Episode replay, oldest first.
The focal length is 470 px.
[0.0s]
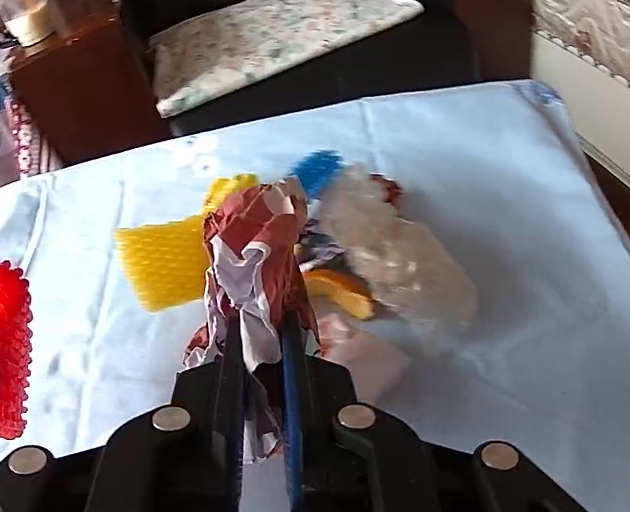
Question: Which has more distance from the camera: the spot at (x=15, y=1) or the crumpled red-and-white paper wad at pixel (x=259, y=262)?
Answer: The spot at (x=15, y=1)

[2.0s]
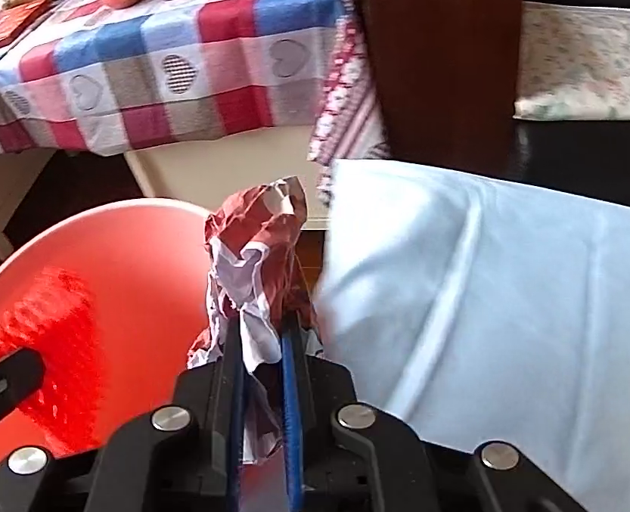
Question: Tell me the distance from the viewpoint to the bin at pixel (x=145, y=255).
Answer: Approx. 324 mm

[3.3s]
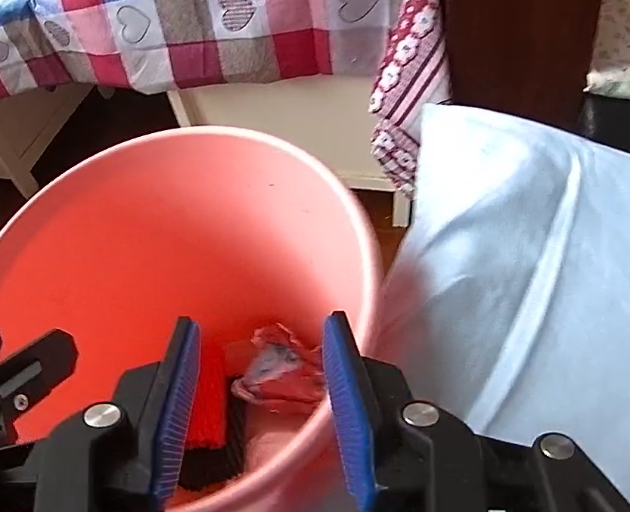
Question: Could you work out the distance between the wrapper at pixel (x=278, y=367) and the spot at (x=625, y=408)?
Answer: Approx. 260 mm

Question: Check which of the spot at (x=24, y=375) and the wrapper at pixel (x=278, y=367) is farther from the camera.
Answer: The wrapper at pixel (x=278, y=367)

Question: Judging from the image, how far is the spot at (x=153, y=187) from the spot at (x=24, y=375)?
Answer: Approx. 179 mm

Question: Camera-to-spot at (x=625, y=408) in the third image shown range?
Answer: Approx. 178 mm

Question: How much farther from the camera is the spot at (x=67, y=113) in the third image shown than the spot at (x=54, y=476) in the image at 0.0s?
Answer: 1007 mm

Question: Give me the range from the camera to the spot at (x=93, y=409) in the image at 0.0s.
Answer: Approx. 251 mm

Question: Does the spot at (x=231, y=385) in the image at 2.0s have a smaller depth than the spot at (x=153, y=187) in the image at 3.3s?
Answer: Yes

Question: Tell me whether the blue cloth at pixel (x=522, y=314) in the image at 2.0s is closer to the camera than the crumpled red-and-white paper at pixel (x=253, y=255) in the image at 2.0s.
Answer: No

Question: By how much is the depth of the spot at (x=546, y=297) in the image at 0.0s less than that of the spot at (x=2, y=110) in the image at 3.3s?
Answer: 602 mm

